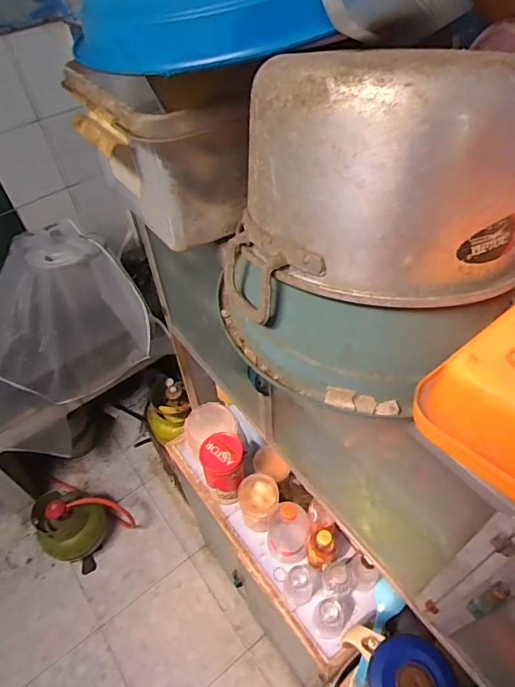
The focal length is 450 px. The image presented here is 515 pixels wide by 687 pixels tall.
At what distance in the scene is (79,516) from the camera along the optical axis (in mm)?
1816

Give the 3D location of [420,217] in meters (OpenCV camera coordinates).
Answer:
(0.108, -0.084, 0.301)

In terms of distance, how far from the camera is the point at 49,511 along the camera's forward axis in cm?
181.2

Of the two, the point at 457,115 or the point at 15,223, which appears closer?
the point at 457,115

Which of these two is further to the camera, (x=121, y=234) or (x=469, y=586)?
(x=121, y=234)

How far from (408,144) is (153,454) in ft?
6.770

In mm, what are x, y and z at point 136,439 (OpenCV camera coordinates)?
(-586, 464, 2191)

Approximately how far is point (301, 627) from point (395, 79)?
102.6cm

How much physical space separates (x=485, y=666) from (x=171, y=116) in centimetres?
68.5

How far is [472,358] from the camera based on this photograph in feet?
0.939

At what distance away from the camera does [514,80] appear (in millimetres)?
273

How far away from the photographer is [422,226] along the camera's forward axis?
0.304 metres

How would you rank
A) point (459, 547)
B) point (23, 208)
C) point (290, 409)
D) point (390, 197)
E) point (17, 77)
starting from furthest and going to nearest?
1. point (23, 208)
2. point (17, 77)
3. point (290, 409)
4. point (459, 547)
5. point (390, 197)

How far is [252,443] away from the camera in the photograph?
1173 mm

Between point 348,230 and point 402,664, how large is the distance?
74.0cm

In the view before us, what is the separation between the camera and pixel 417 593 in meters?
0.577

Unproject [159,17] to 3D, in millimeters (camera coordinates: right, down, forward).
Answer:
(-75, -247, 343)

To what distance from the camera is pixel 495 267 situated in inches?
13.50

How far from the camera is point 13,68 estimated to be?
1.383 metres

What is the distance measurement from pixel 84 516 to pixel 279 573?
1094mm

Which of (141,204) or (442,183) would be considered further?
(141,204)

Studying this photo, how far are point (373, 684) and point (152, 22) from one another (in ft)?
3.004

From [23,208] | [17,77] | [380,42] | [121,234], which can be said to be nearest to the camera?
[380,42]
